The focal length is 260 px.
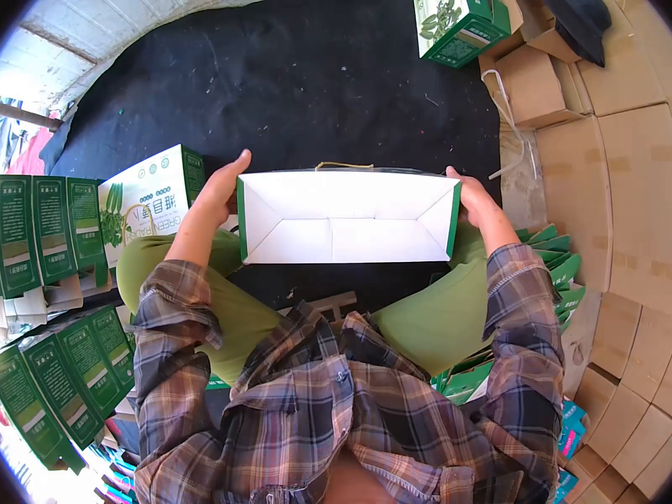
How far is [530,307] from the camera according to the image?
0.753ft

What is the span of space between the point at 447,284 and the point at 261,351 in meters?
0.329

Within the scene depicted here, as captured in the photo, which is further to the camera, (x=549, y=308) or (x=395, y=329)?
(x=395, y=329)

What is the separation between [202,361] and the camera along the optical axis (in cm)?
26.1

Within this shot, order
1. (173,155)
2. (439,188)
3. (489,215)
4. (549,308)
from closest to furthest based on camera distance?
(549,308)
(489,215)
(439,188)
(173,155)

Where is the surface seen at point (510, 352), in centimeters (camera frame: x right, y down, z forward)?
(19.1, 11.1, 22.0)

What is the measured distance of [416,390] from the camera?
0.832 feet

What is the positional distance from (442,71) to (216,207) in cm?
73.9

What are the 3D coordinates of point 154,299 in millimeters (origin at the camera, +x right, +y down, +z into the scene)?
(-204, 54, 233)

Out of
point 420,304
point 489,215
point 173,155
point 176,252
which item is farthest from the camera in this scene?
point 173,155

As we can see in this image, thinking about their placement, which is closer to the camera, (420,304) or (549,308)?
(549,308)

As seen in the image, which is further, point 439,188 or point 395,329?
point 395,329

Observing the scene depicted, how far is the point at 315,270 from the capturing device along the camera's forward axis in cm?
74.0

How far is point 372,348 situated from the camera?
1.222 ft

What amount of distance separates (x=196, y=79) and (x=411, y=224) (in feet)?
2.611

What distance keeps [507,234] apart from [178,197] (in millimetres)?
685

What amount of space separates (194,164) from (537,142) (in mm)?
1173

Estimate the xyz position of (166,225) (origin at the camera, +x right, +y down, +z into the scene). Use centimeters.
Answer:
(-42.8, -6.5, 54.6)

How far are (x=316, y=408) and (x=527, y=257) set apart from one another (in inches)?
12.29

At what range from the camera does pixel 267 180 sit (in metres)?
0.363

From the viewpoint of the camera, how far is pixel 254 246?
1.272 ft

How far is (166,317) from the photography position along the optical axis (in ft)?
0.765

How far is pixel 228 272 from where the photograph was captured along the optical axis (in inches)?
24.07
